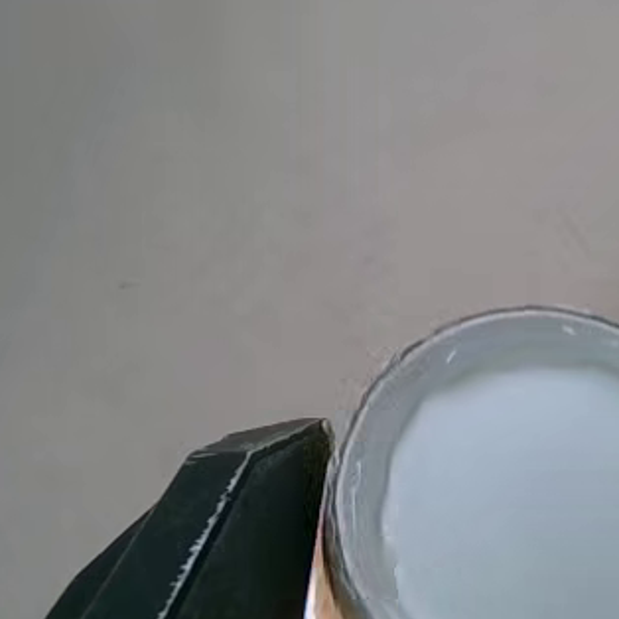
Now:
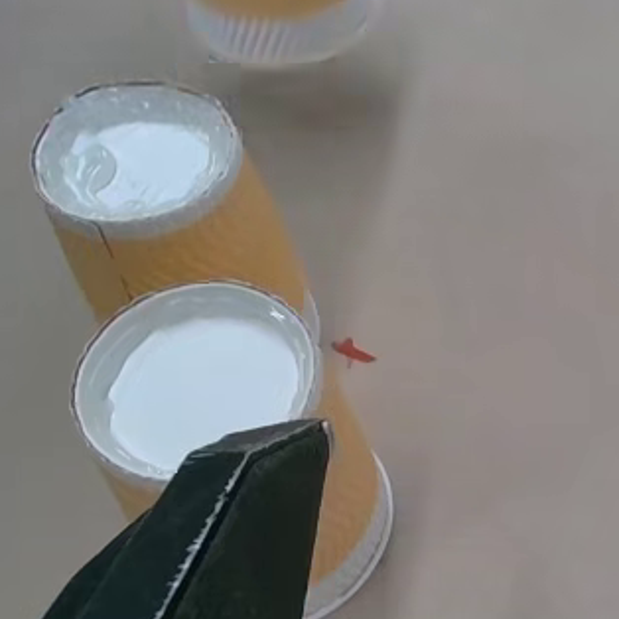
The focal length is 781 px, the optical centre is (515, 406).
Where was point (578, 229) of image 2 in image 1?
out of view
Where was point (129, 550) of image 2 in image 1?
on the gripper
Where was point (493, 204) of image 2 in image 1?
out of view
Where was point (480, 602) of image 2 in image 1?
[169, 186]
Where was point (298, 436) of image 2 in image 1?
on the gripper
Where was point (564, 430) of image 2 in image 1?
[232, 16]
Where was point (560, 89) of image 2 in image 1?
out of view
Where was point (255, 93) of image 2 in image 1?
out of view
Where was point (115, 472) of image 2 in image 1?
out of view
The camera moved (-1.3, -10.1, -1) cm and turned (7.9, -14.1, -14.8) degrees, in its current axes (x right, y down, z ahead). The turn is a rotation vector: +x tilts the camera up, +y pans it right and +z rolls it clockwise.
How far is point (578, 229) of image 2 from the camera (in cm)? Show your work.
Match in image 1: out of view, so can't triangulate
Depth by eye: about 31.3 cm
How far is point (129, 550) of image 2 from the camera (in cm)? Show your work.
Match in image 1: it moves with the camera, so can't triangulate
Depth by eye: about 6.4 cm
